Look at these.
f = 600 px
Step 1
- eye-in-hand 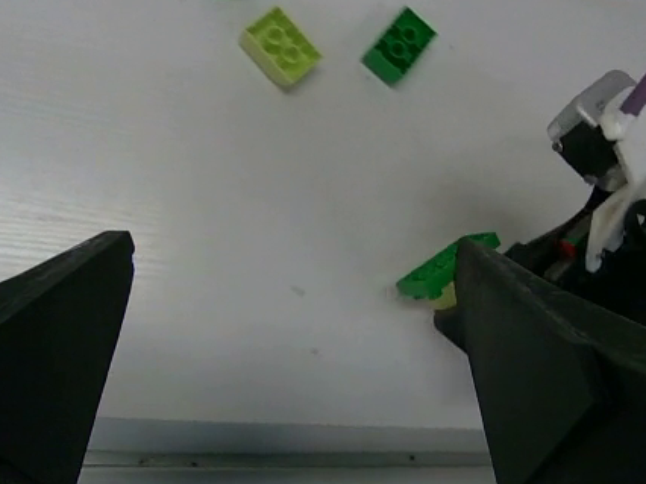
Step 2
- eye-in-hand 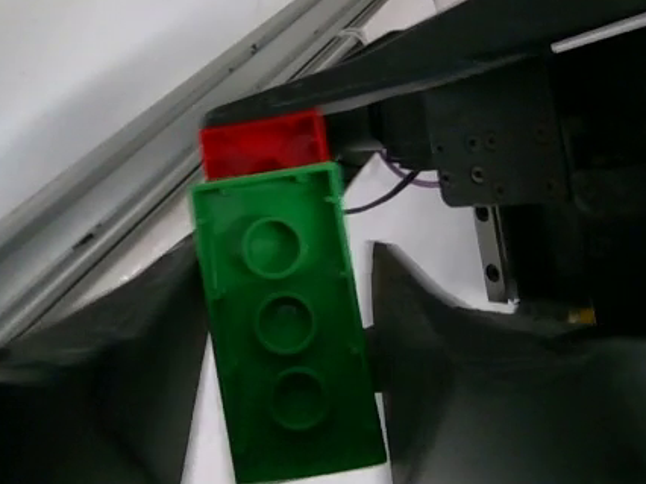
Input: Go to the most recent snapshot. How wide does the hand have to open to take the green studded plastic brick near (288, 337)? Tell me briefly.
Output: Width-wise, the green studded plastic brick near (288, 337) comes in at 1.2in.
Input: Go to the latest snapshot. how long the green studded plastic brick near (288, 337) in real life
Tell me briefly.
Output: At full length, the green studded plastic brick near (288, 337) measures close to 2.5in.
